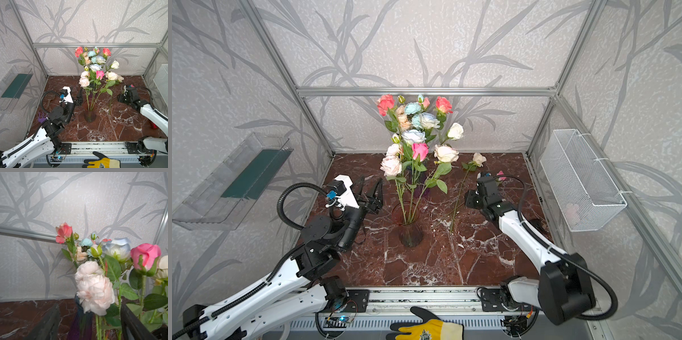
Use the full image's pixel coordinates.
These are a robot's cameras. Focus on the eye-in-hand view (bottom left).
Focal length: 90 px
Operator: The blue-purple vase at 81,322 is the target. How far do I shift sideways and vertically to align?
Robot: Left 3.0 centimetres, down 28.8 centimetres
